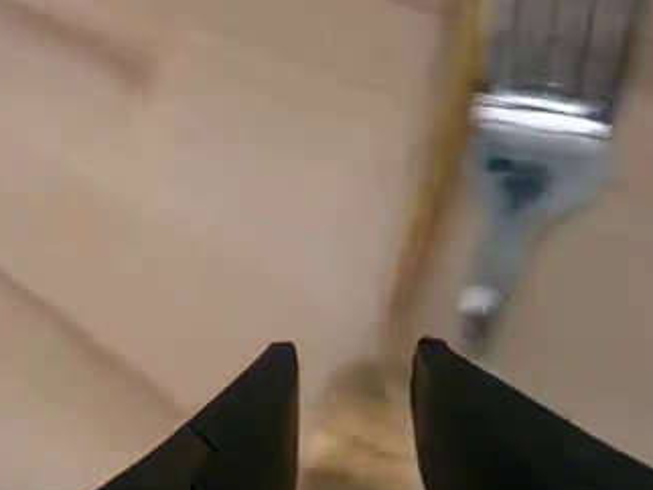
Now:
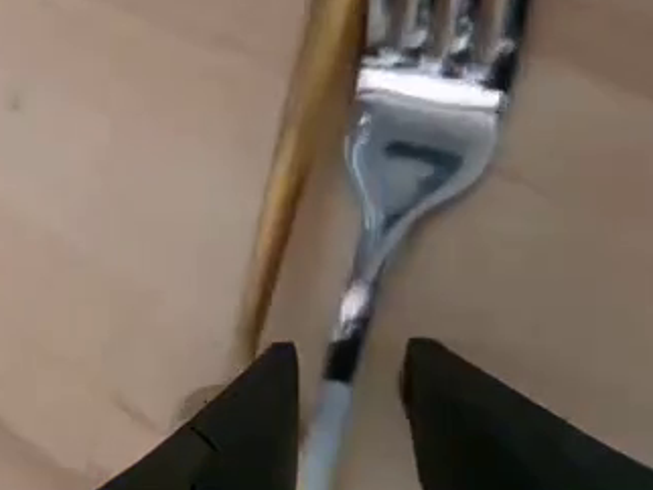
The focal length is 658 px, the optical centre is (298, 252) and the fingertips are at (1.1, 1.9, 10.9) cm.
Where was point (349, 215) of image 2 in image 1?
[477, 223]
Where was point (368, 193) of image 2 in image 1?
[491, 205]
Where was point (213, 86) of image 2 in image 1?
[357, 120]
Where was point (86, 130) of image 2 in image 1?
[247, 159]
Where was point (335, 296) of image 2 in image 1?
[463, 289]
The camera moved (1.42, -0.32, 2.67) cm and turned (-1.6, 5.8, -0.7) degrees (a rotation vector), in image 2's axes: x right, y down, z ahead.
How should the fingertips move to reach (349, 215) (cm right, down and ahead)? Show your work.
Match in image 1: (477, 223)
Lens distortion: small
Corrected for the turn = (477, 223) rotated by (1.6, -5.8, 0.7) degrees = (408, 207)
Parallax in x = 408 - 349 = 59 px
Pixels from centre = 408 - 298 = 110 px
Depth = (focal length * move right - pixels from centre * move ahead) / parallax = (658 * 1.42 - 110 * 2.67) / 59 = (934.36 - 293.7) / 59 = 640.66 / 59 = 10.9 cm
Right of the camera = (x - centre x) * depth / focal length = (349 - 298) * 10.9 / 658 = 0.8 cm
Down from the camera = (y - centre y) * depth / focal length = (215 - 252) * 10.9 / 658 = -0.6 cm
Offset = (right, down, depth) - fingertips = (0.8, -0.6, 10.9) - (1.1, 1.9, 10.9) = (-0.3, -2.5, 0.0) cm
Between the fingers? no
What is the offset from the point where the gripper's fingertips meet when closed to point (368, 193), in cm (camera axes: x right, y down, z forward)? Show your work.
Match in image 1: (491, 205)
Lens distortion: small
Corrected for the turn = (491, 205) rotated by (1.6, -5.8, 0.7) degrees = (422, 190)
Parallax in x = 422 - 368 = 54 px
Pixels from centre = 422 - 298 = 124 px
Depth = (focal length * move right - pixels from centre * move ahead) / parallax = (658 * 1.42 - 124 * 2.67) / 54 = (934.36 - 331.08) / 54 = 603.28 / 54 = 11.2 cm
Right of the camera = (x - centre x) * depth / focal length = (368 - 298) * 11.2 / 658 = 1.2 cm
Down from the camera = (y - centre y) * depth / focal length = (193 - 252) * 11.2 / 658 = -1.0 cm
Offset = (right, down, depth) - fingertips = (1.2, -1.0, 11.2) - (1.1, 1.9, 10.9) = (0.1, -2.9, 0.3) cm
Between the fingers? no
